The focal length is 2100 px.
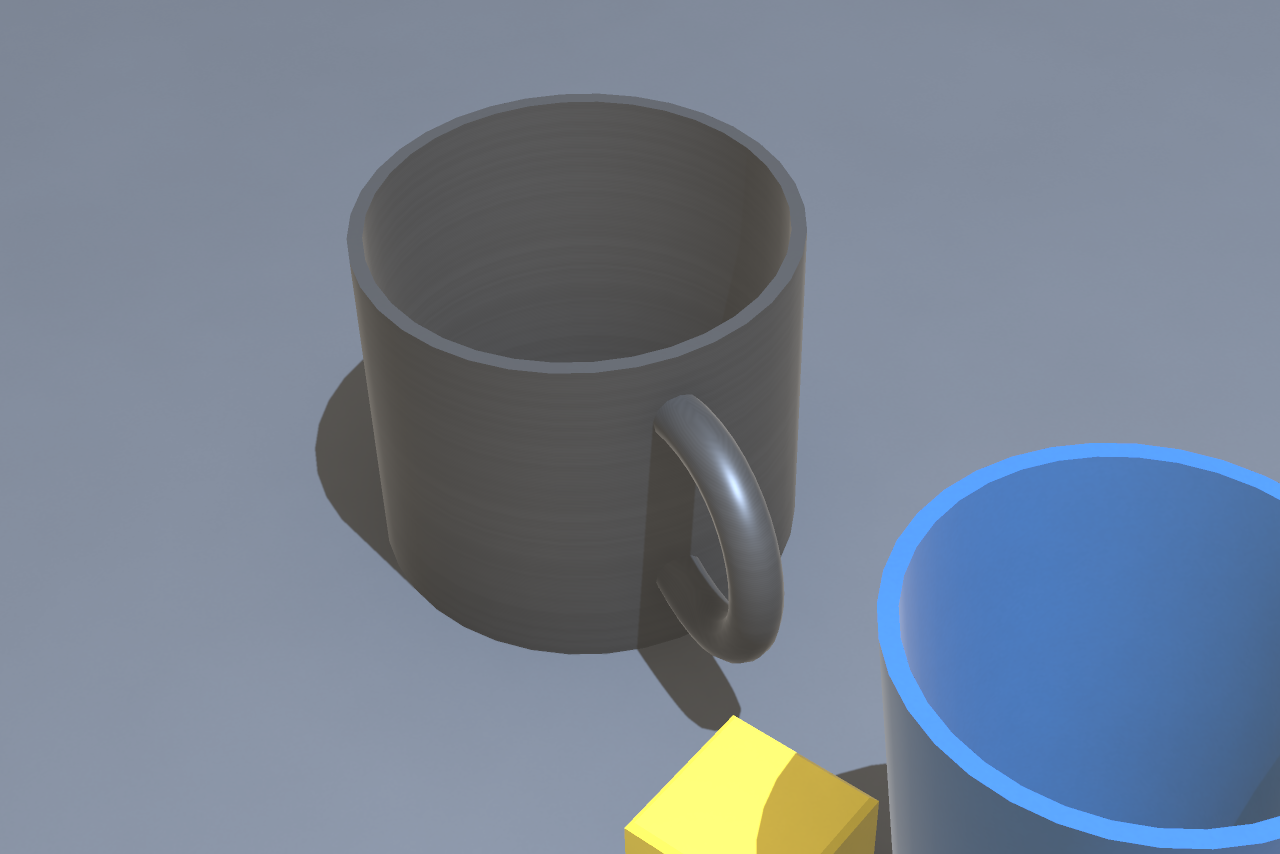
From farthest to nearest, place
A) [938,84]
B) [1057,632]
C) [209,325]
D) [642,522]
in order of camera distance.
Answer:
[938,84]
[209,325]
[642,522]
[1057,632]

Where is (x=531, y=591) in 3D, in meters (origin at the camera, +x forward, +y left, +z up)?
(0.414, 0.021, -0.033)

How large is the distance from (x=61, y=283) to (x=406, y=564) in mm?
138

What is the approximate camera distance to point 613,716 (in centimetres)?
41.3

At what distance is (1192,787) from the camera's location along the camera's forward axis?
339mm

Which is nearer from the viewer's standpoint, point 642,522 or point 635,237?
point 642,522

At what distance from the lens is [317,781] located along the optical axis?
40.3 cm

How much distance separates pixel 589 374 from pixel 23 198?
232mm

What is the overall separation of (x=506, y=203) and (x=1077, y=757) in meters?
0.178

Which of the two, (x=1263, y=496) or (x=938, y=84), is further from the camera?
(x=938, y=84)

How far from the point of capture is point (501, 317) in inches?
18.51

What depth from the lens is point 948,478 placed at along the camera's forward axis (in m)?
0.461

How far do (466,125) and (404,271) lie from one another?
3.3 cm

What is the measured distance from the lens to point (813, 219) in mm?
531

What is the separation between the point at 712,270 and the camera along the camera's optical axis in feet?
1.491

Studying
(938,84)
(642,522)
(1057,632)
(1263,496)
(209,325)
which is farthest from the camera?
(938,84)

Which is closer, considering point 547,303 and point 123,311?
point 547,303

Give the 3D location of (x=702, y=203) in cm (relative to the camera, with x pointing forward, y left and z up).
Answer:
(44.4, -1.3, 4.7)

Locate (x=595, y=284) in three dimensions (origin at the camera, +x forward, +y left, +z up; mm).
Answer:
(470, 10, 32)

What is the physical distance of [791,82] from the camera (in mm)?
577

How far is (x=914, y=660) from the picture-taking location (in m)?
0.308

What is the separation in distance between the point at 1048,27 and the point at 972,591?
12.50 inches

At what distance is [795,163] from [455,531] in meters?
0.181
